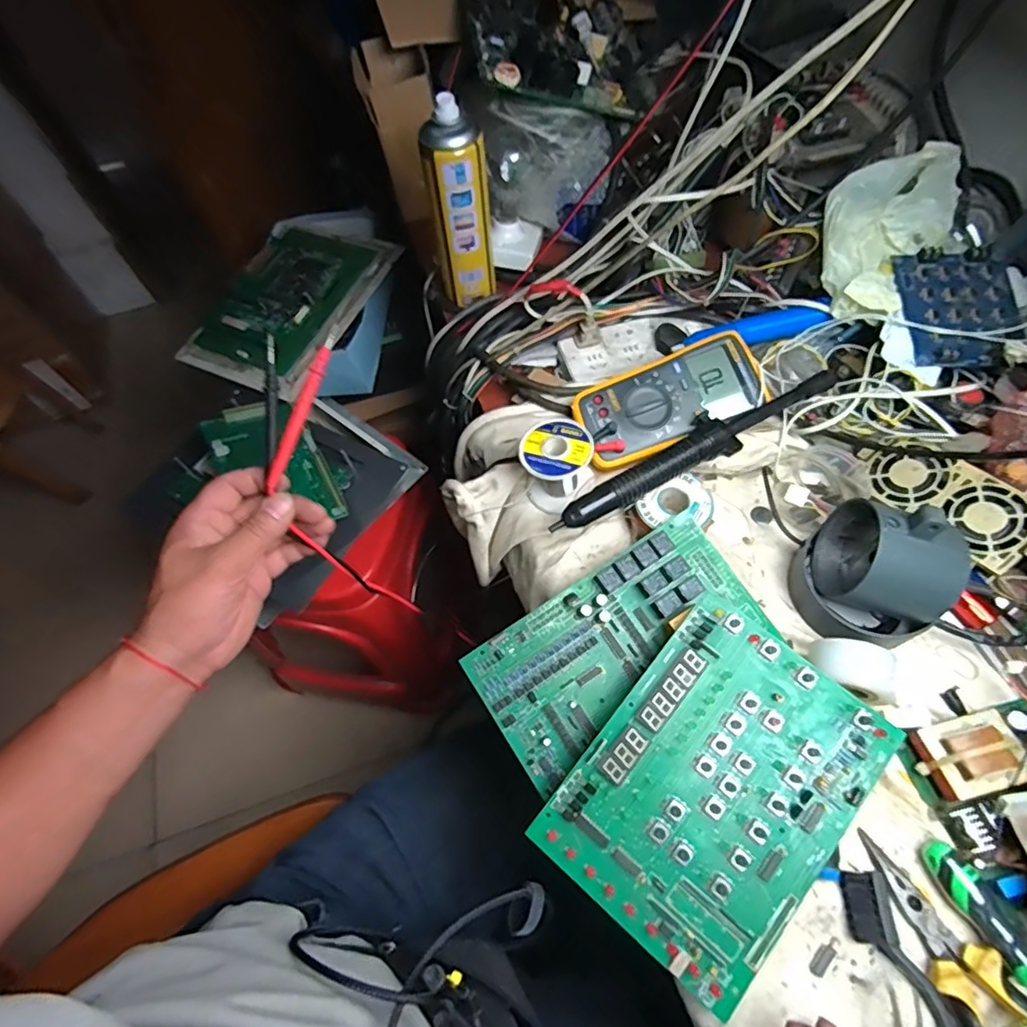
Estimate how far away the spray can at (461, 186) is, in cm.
62.3
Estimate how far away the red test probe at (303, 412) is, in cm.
38.9
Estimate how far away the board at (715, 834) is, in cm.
39.3
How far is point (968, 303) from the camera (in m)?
0.534
